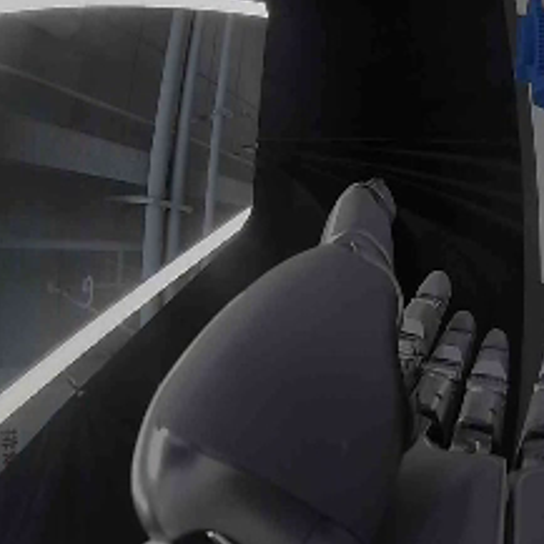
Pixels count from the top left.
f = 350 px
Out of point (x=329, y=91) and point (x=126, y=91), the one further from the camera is point (x=126, y=91).
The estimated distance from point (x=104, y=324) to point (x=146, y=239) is 2.8 feet.
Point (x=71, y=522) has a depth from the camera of 2.3 feet.
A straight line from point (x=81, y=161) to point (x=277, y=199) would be 4.9 feet long.
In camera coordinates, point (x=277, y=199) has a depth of 4.8 feet.
